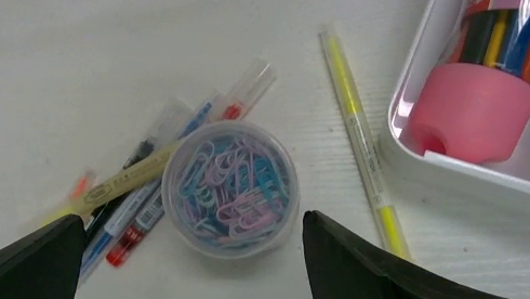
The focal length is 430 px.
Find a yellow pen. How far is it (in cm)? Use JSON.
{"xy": [346, 90], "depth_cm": 21.9}
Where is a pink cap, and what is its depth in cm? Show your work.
Position in the image: (471, 112)
Endpoints: (463, 160), (480, 66)
Size in the image = sqrt((480 - 463)^2 + (160 - 66)^2) = 96 px
Physical size ≈ 3.8 cm
Depth = focal length * physical size / size in the image = 430 * 3.8 / 96 = 17.0 cm
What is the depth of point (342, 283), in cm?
10.6
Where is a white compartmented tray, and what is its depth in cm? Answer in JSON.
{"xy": [516, 182], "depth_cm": 15.6}
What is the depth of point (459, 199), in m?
0.198
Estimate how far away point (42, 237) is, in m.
0.118
